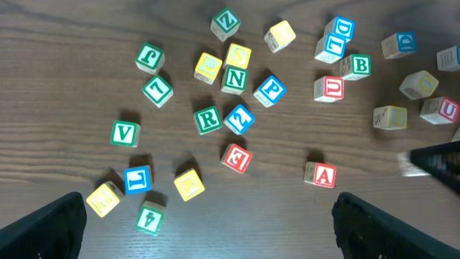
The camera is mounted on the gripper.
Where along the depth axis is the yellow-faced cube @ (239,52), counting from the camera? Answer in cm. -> 35.9cm
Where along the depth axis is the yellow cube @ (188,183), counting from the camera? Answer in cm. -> 33.0cm
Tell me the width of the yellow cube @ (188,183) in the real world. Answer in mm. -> 30mm
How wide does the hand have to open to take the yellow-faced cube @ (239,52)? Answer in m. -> 0.031m
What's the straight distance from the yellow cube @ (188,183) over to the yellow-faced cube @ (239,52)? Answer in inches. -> 7.5in
